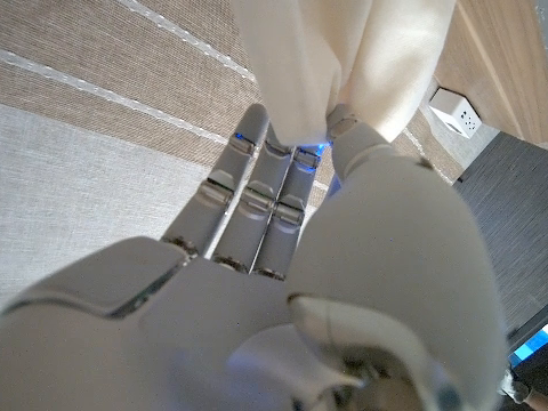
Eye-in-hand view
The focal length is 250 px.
Now find how far pixel <115, 210> is from pixel <529, 18>. Report lengths in m. -> 0.609
Looking at this photo, what's the depth of pixel <115, 210> (m)? -> 0.461
Pixel <177, 150> or pixel <529, 18>, which one's closer? -> pixel <529, 18>
Along the viewing direction, how far away is pixel <216, 90> (m)? -> 0.418
How much farther than pixel <540, 39> is pixel <505, 114> from the camera (m)? -> 0.236
